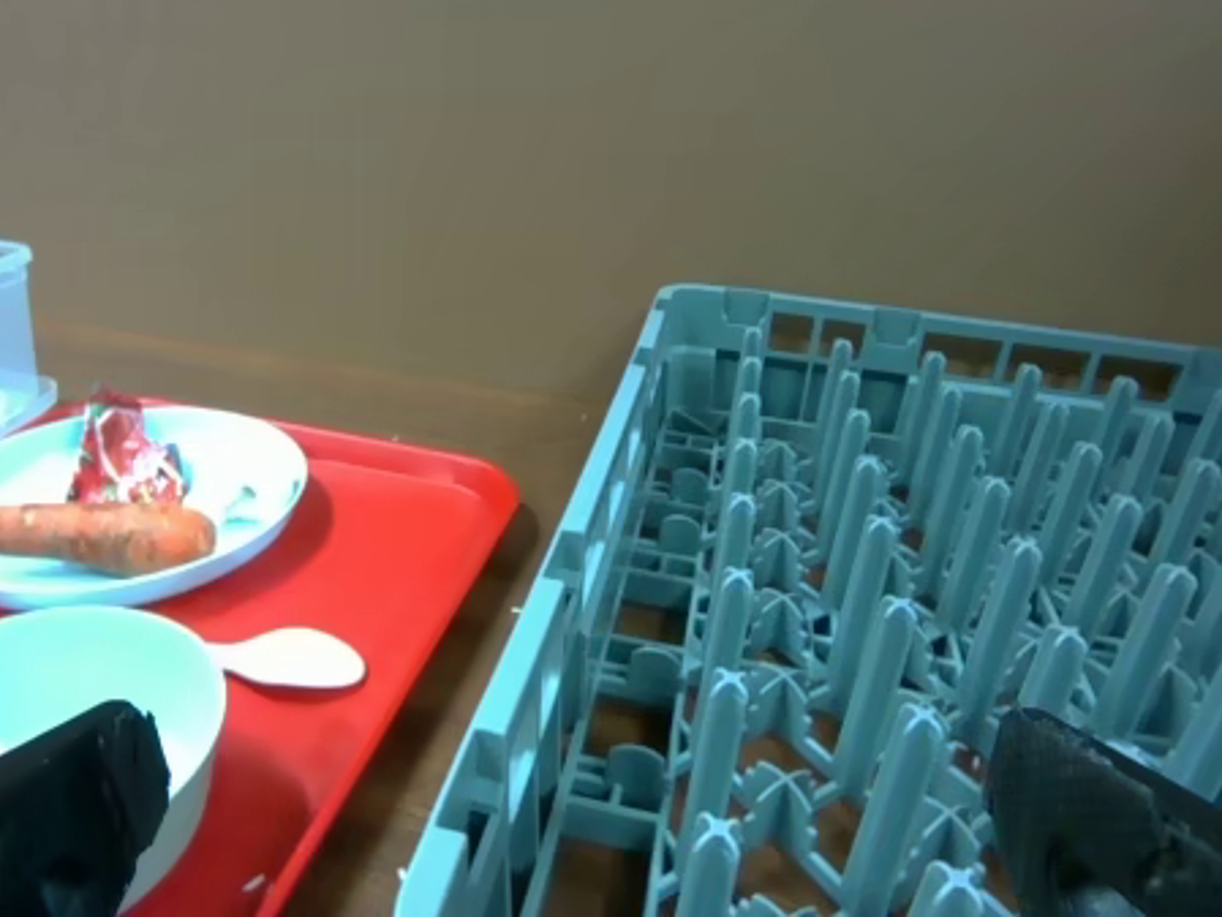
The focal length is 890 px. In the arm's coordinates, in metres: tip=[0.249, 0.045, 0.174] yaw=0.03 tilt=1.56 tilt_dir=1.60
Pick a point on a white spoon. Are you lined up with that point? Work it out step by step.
White spoon: at (292, 659)
Spot straight below the gripper: below the picture
Error right in the picture ≈ -0.103 m
Error up in the picture ≈ 0.216 m
Picture right, in the arm's axes = (cos(yaw), sin(yaw)) = (cos(0.03), sin(0.03)) = (1.000, 0.030)
Picture up, in the arm's axes = (-sin(yaw), cos(yaw)) = (-0.030, 1.000)
Move = error right × picture right + error up × picture up = -0.103 × (1.000, 0.030) + 0.216 × (-0.030, 1.000) = (-0.109, 0.213) m
Goal = tip + move = (0.249, 0.045) + (-0.109, 0.213) = (0.140, 0.258) m
Distance to move = √((-0.109)² + 0.213²) = 0.239 m
Lined up (within 0.02 m)? 0.239 ≥ 0.02, so no
